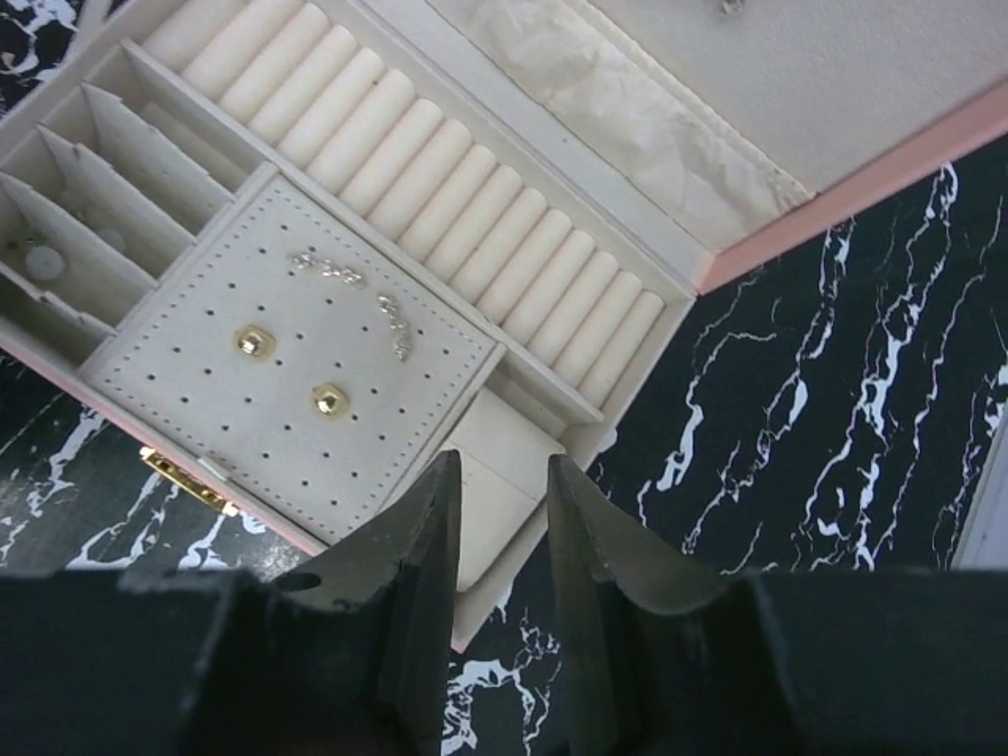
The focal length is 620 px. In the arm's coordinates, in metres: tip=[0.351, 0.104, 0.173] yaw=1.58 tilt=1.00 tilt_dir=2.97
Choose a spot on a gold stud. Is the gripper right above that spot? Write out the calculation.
Gold stud: pixel (254, 342)
Going straight down, the gripper lands at: (418, 458)
Error right in the picture ~ -0.068 m
Error up in the picture ~ 0.042 m
Picture right, in the arm's axes = (cos(yaw), sin(yaw)) = (cos(1.58), sin(1.58)) = (-0.009, 1.000)
Picture up, in the arm's axes = (-sin(yaw), cos(yaw)) = (-1.000, -0.009)
Move = error right * picture right + error up * picture up = -0.068 * (-0.009, 1.000) + 0.042 * (-1.000, -0.009) = (-0.041, -0.068) m
Target = tip + move = (0.351, 0.104) + (-0.041, -0.068) = (0.310, 0.036) m
Length of the move = sqrt((-0.041)**2 + (-0.068)**2) = 0.079 m
Lined up (within 0.02 m)? 0.079 >= 0.02, so no
